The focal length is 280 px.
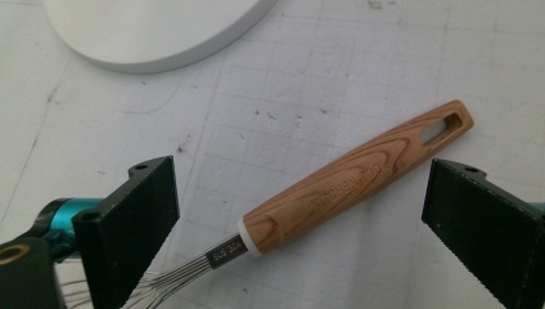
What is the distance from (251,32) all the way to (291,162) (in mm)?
91

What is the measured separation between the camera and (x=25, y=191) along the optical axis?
0.188m

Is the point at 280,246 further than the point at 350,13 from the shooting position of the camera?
No

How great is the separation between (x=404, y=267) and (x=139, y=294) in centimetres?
14.1

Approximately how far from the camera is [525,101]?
0.453 feet

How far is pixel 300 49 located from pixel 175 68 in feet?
0.275

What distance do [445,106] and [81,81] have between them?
234 mm

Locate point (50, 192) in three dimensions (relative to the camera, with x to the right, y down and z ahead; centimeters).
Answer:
(-14.7, 2.5, 18.3)

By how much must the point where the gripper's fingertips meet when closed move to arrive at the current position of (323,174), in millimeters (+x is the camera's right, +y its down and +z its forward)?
(14, 2, 18)

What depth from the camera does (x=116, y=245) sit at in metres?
0.067

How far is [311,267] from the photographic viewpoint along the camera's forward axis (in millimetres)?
140

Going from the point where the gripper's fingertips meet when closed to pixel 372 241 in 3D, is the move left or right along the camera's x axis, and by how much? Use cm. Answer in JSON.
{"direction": "right", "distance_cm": 3.9}

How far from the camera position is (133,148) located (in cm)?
17.8

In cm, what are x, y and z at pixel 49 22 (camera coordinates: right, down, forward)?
(-18.0, -10.7, 22.3)

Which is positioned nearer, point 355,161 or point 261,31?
point 355,161

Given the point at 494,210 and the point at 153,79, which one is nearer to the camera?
the point at 494,210

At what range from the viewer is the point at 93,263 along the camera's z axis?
0.063m

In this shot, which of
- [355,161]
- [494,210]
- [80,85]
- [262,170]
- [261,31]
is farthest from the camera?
[80,85]

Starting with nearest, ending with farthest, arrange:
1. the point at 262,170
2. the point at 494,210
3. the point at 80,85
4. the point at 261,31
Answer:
the point at 494,210 < the point at 262,170 < the point at 261,31 < the point at 80,85

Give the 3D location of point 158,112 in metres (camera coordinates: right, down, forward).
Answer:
(-0.074, -0.027, 0.181)

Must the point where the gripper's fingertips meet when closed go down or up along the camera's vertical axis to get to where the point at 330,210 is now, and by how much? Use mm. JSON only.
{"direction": "down", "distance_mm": 18}

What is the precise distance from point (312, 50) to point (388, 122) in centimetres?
6.2

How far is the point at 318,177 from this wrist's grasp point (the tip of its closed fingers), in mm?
22

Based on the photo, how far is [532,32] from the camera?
0.145 meters

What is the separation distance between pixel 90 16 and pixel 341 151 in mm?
202

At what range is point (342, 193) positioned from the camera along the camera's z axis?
12.8 centimetres

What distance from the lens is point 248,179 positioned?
158 millimetres
